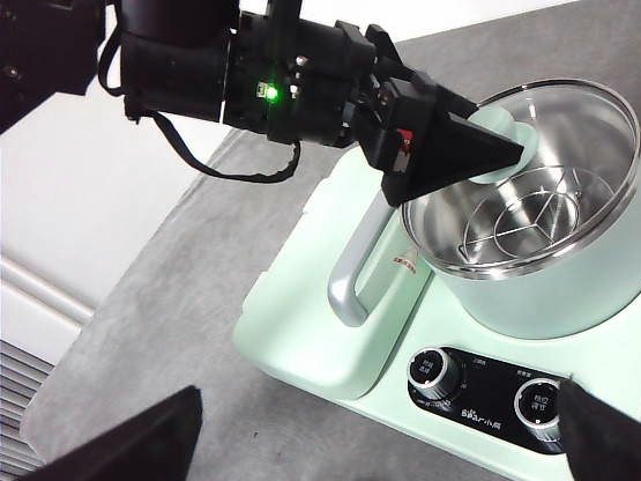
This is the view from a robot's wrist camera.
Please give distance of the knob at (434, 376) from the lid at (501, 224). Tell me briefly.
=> The 3D distance between the knob at (434, 376) and the lid at (501, 224) comes to 0.120 metres.
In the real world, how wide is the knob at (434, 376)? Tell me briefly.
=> To grasp the knob at (434, 376), the gripper must open about 0.038 metres.
